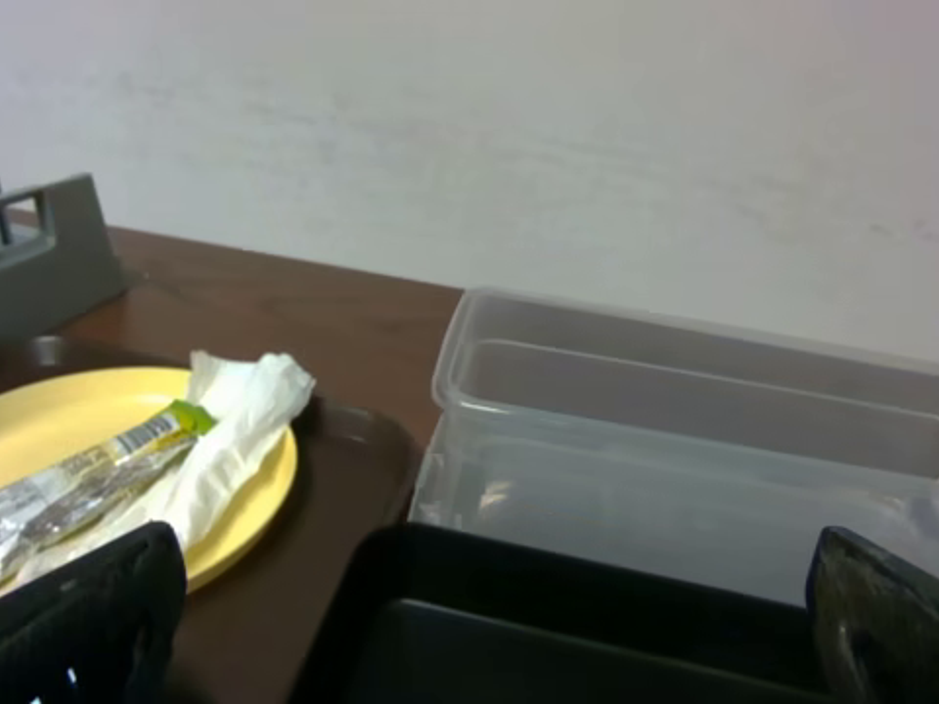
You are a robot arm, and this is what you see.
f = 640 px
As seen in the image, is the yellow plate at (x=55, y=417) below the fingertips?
No.
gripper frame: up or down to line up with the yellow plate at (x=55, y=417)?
Move the gripper down.
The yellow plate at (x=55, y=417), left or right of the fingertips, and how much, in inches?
9.9 in left or so.
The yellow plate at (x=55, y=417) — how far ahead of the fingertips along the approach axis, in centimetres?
About 24.0 cm along the axis.
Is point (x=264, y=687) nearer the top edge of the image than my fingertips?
No.
